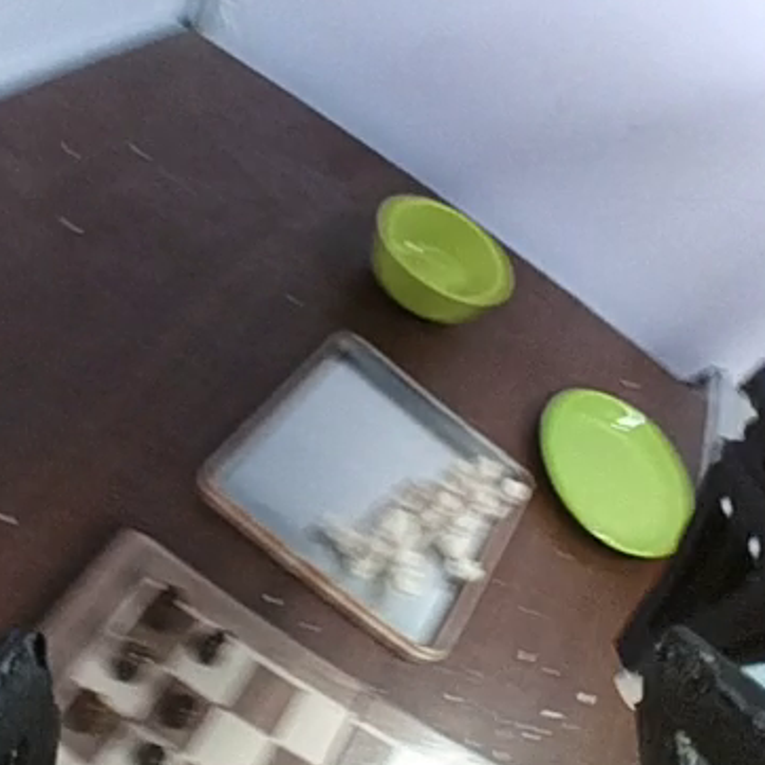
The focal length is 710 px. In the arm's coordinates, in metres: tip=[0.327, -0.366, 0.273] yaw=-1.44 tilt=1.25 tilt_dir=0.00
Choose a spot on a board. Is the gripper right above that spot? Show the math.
Board: at (227, 711)
Spot straight below the gripper: below the picture
Offset right in the picture ≈ 0.035 m
Offset up in the picture ≈ 0.051 m
Picture right, in the arm's axes = (cos(yaw), sin(yaw)) = (cos(-1.44), sin(-1.44)) = (0.130, -0.991)
Picture up, in the arm's axes = (-sin(yaw), cos(yaw)) = (0.991, 0.130)
Move = offset right × picture right + offset up × picture up = 0.035 × (0.130, -0.991) + 0.051 × (0.991, 0.130) = (0.055, -0.028) m
Target = tip + move = (0.327, -0.366) + (0.055, -0.028) = (0.382, -0.394) m
Length of the move = √(0.055² + (-0.028)²) = 0.062 m
Lined up (within 0.02 m)? 0.062 ≥ 0.02, so no
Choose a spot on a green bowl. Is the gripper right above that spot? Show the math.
Green bowl: at (438, 290)
Spot straight below the gripper: below the picture
Offset right in the picture ≈ 0.153 m
Offset up in the picture ≈ 0.358 m
Picture right, in the arm's axes = (cos(yaw), sin(yaw)) = (cos(-1.44), sin(-1.44)) = (0.130, -0.991)
Picture up, in the arm's axes = (-sin(yaw), cos(yaw)) = (0.991, 0.130)
Move = offset right × picture right + offset up × picture up = 0.153 × (0.130, -0.991) + 0.358 × (0.991, 0.130) = (0.375, -0.105) m
Target = tip + move = (0.327, -0.366) + (0.375, -0.105) = (0.702, -0.471) m
Length of the move = √(0.375² + (-0.105)²) = 0.389 m
Lined up (within 0.02 m)? 0.389 ≥ 0.02, so no
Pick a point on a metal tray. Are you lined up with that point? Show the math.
Metal tray: at (349, 427)
Spot straight below the gripper: below the picture
Offset right in the picture ≈ 0.100 m
Offset up in the picture ≈ 0.247 m
Picture right, in the arm's axes = (cos(yaw), sin(yaw)) = (cos(-1.44), sin(-1.44)) = (0.130, -0.991)
Picture up, in the arm's axes = (-sin(yaw), cos(yaw)) = (0.991, 0.130)
Move = offset right × picture right + offset up × picture up = 0.100 × (0.130, -0.991) + 0.247 × (0.991, 0.130) = (0.258, -0.067) m
Target = tip + move = (0.327, -0.366) + (0.258, -0.067) = (0.585, -0.433) m
Length of the move = √(0.258² + (-0.067)²) = 0.267 m
Lined up (within 0.02 m)? 0.267 ≥ 0.02, so no
